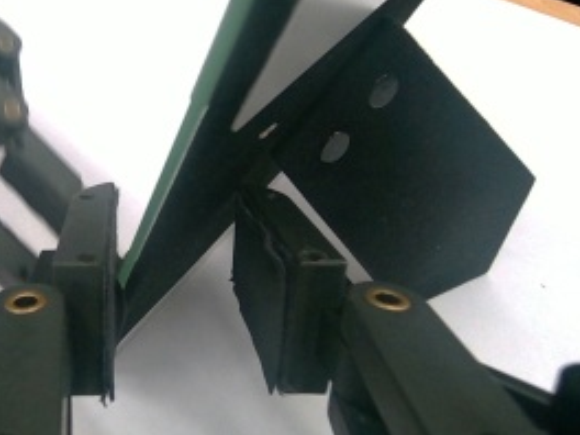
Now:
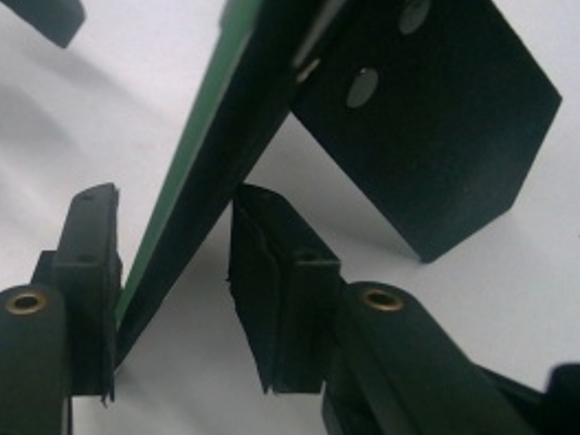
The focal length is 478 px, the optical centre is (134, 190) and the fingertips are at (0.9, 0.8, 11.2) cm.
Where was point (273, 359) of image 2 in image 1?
[278, 360]
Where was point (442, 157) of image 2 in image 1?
[413, 215]
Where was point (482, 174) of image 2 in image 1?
[460, 236]
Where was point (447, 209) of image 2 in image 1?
[419, 263]
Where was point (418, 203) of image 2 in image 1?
[390, 254]
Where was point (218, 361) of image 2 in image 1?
[222, 365]
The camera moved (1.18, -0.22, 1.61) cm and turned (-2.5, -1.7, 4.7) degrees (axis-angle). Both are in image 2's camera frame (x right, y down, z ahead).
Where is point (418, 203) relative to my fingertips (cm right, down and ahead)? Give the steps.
Match in image 1: (390, 254)
Lens distortion: small
With the camera's turn undone = (390, 254) rotated by (2.5, 1.7, -4.7) degrees = (411, 212)
Disparity in y = 212 - 203 = 9 px, too small to triangulate
Depth ~ 14.1 cm
Right of the camera = (x - centre x) * depth / focal length = (418 - 134) * 14.1 / 478 = 8.4 cm
Down from the camera = (y - centre y) * depth / focal length = (203 - 190) * 14.1 / 478 = 0.4 cm
From the fingertips = (right, down, depth) - fingertips = (8.4, 0.4, 14.1) - (0.9, 0.8, 11.2) = (7.5, -0.4, 2.9) cm
Between the fingers? no
